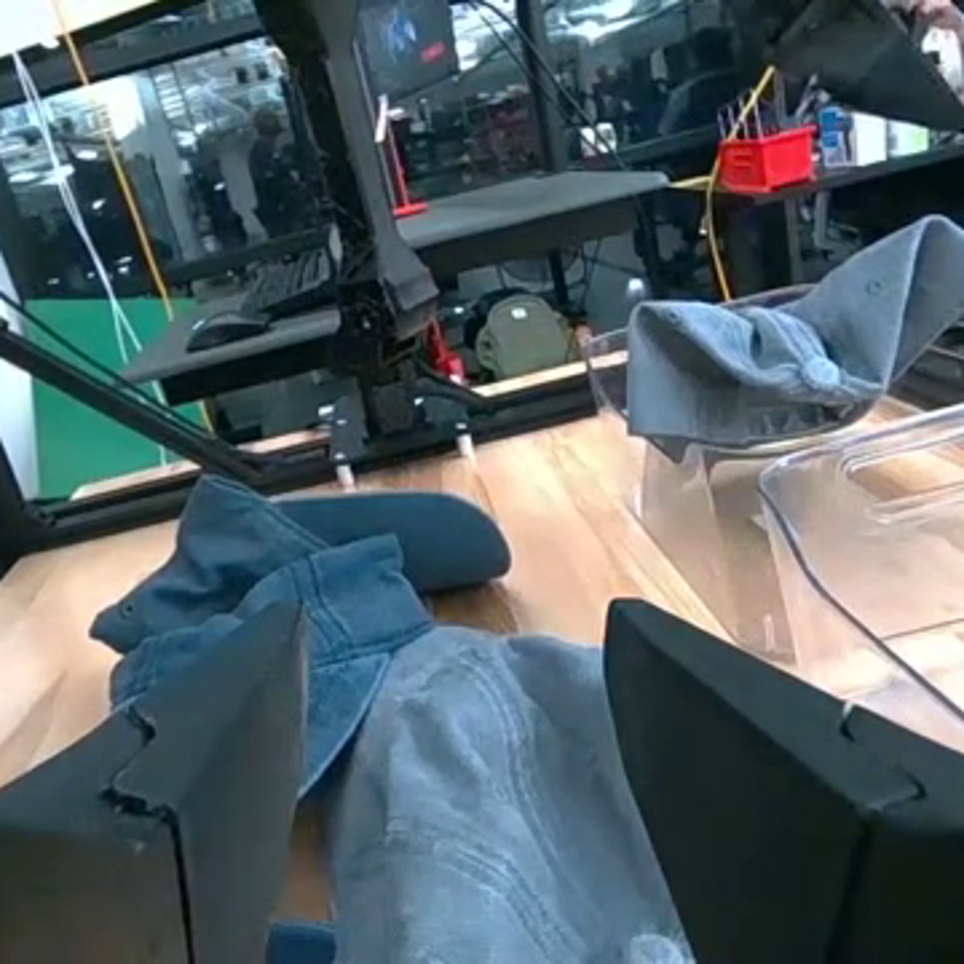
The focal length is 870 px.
**Question:** Which half of the picture would contain the part of the cloth at (863,322), left or right, after a flip that keeps the left and right edges where they are? Format: JSON
**Answer:** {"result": "right"}

**Question:** If the gripper is at the image centre, which way, right or left, must it move in the image to reach the hat at (250,560)? Format: JSON
**Answer:** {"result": "left"}

